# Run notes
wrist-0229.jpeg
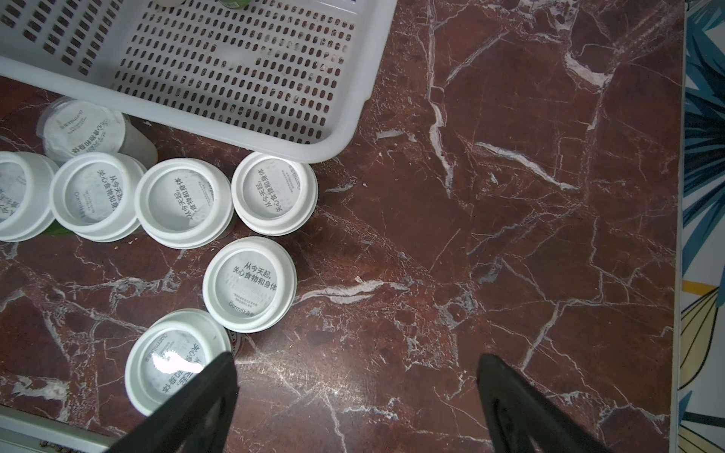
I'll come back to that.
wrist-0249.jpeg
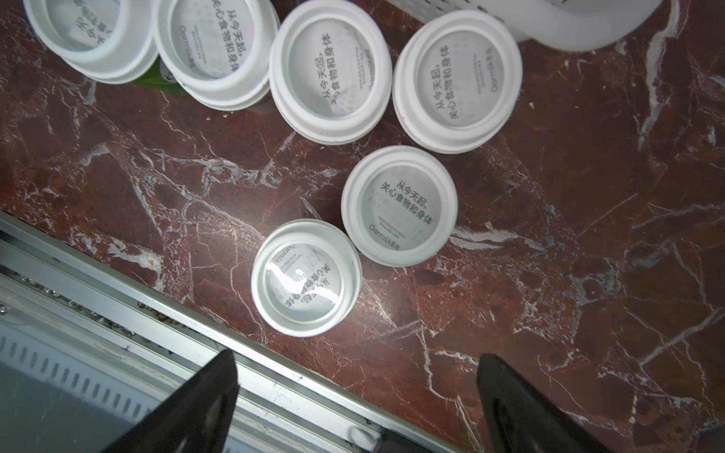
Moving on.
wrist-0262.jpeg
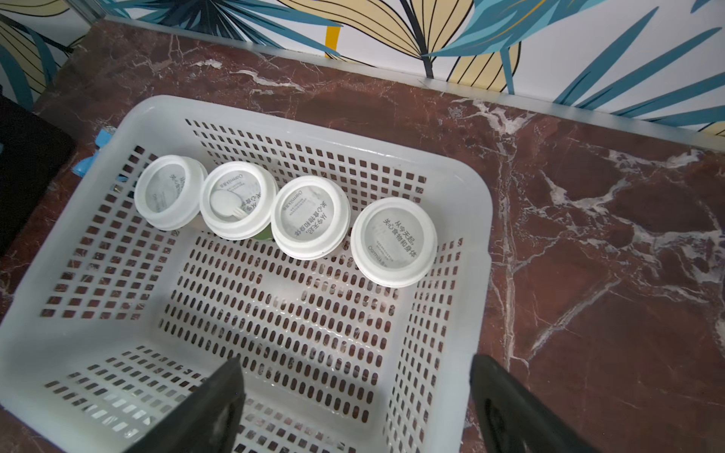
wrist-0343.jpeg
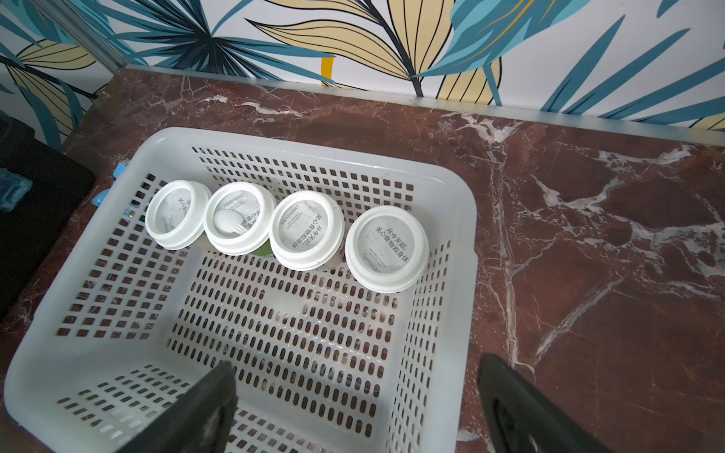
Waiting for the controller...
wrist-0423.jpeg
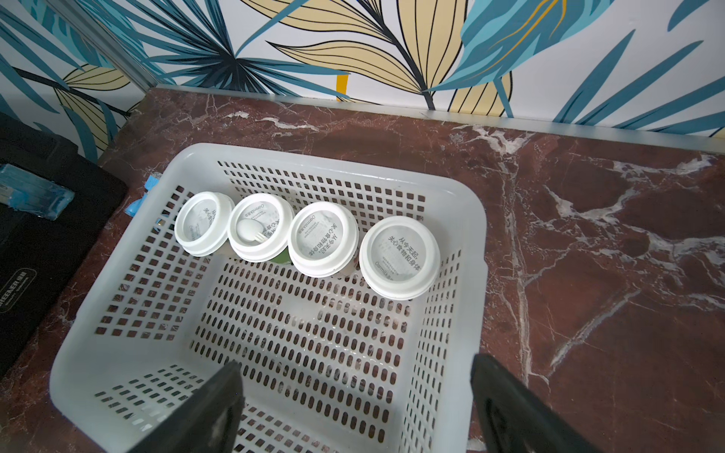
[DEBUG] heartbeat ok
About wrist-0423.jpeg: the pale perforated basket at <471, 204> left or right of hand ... right
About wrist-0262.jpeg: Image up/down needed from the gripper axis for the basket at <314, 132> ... up
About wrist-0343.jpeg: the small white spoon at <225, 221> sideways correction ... 0.132 m left
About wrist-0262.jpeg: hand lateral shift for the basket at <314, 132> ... 0.038 m left
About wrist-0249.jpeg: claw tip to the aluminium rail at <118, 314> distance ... 0.280 m
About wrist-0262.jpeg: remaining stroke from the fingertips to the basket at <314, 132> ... 0.163 m
